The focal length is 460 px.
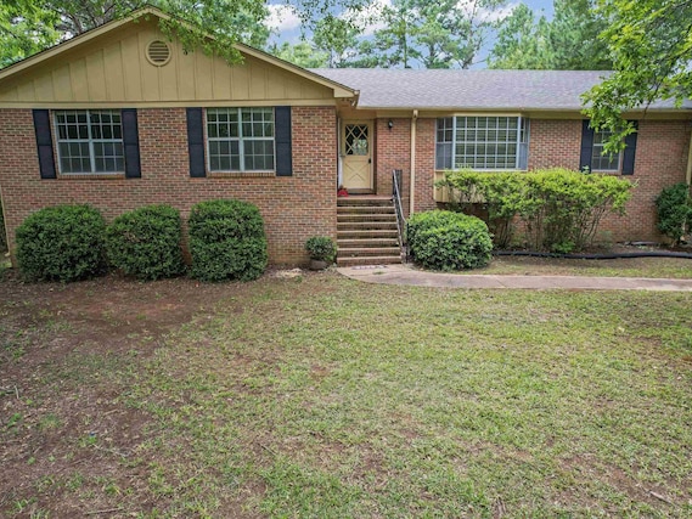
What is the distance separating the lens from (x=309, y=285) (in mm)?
7908

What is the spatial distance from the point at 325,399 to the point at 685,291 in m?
6.55

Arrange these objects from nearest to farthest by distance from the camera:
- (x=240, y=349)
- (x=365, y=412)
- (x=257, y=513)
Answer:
1. (x=257, y=513)
2. (x=365, y=412)
3. (x=240, y=349)

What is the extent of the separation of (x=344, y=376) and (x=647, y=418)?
2.44 m

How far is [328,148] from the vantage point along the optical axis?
9.06m

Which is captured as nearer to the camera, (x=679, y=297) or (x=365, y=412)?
(x=365, y=412)

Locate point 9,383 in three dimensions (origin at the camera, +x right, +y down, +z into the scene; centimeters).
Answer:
(-312, 115, 429)

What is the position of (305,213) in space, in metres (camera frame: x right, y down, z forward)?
(-0.81, -0.94, 9.32)

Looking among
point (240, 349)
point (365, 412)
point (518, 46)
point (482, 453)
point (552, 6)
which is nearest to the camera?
point (482, 453)

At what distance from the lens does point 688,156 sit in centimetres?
1153

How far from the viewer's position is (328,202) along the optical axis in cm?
928

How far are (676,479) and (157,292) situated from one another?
23.3 feet

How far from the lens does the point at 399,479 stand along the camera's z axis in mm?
2823

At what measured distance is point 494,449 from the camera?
3.11 metres

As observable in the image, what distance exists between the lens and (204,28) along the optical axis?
7.71 meters

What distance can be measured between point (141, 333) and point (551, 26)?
21950 mm

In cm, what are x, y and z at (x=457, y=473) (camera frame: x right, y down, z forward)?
(70, 134, 286)

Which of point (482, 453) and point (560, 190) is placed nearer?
point (482, 453)

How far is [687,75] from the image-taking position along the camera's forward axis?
16.5ft

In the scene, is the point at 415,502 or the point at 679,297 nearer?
the point at 415,502

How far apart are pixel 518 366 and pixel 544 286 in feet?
11.7

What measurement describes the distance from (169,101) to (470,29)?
26029mm

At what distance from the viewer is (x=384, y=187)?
38.1ft
